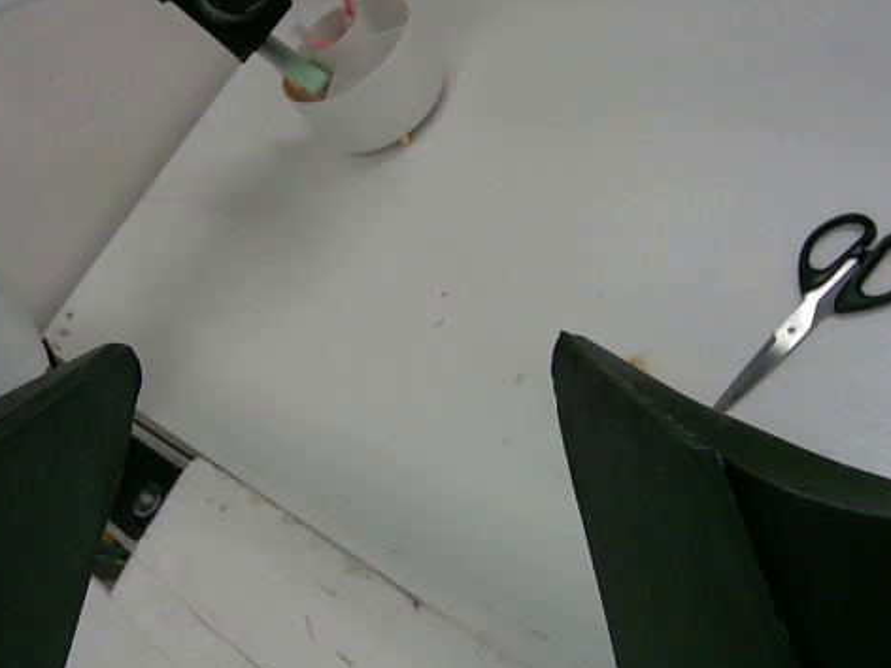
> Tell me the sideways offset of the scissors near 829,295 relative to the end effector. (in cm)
Estimate: 27.8 cm to the right.
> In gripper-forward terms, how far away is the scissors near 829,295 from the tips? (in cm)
It's 18.1 cm.
